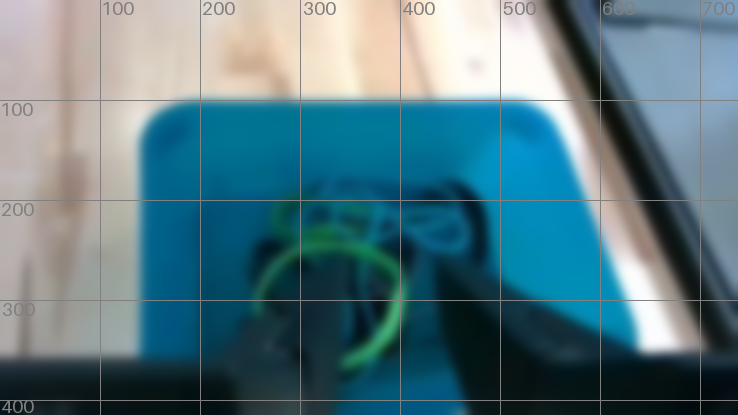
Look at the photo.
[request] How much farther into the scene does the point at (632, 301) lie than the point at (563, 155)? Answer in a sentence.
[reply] Along the optical axis, the point at (632, 301) is offset behind the point at (563, 155) by 62 mm.
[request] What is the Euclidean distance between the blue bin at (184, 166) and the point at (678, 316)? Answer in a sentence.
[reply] From the blue bin at (184, 166) to the point at (678, 316) it is 301 mm.
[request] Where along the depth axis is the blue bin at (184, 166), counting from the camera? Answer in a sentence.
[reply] From the viewpoint of this photo, the blue bin at (184, 166) is 181 mm away.
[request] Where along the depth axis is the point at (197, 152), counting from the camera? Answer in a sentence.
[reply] Seen from the camera, the point at (197, 152) lies at a depth of 178 mm.
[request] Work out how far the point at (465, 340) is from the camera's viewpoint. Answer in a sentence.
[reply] In this image, the depth of the point at (465, 340) is roughly 87 mm.
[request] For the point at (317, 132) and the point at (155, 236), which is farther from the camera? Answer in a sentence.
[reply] Ranking the point at (317, 132) and the point at (155, 236) by depth, the farther comes out as the point at (317, 132).
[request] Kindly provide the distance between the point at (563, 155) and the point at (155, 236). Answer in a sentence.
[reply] The vector from the point at (563, 155) to the point at (155, 236) has a length of 178 mm.
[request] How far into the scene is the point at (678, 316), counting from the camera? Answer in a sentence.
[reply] Looking through the camera, the point at (678, 316) is about 264 mm away.
